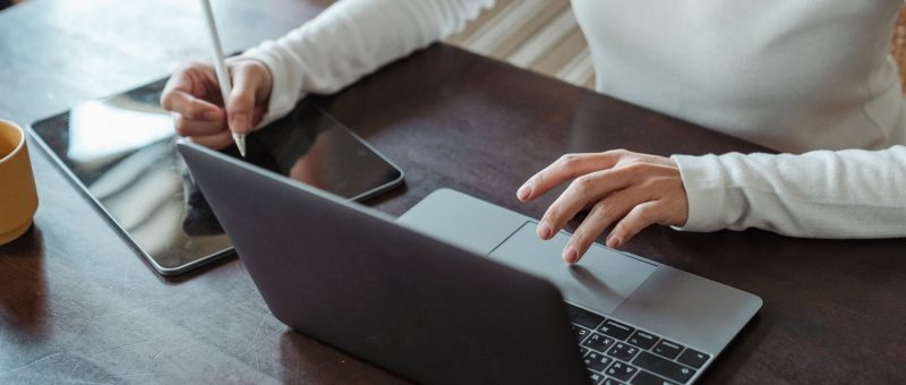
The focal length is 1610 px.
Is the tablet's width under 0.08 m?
nope
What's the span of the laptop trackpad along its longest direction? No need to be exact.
0.1 m
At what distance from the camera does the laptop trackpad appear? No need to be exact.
1.2 m
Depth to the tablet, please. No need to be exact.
1.4 m
